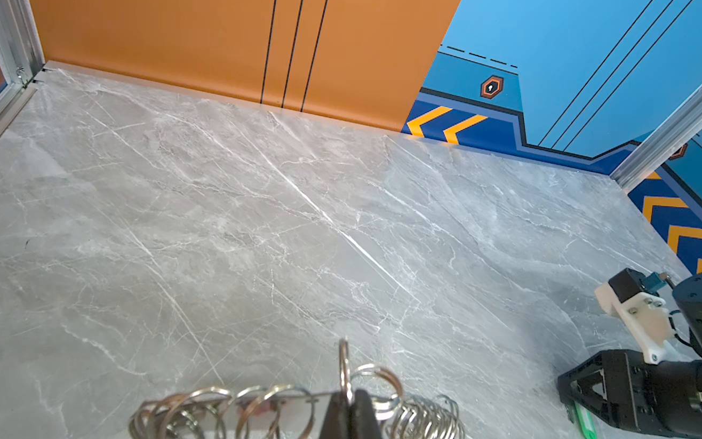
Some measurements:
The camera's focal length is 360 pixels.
[INFO] point (520, 353) depth (centimetres): 44.9
[INFO] nearest to cam (point (629, 369)|point (230, 149)): point (629, 369)
[INFO] point (97, 133) depth value (centimetres): 45.5
[INFO] depth to point (580, 311) (centimetres): 52.7
[INFO] point (343, 246) or point (369, 195) in front: point (343, 246)
[INFO] point (580, 311)–point (520, 353) distance (centimetres): 14.9
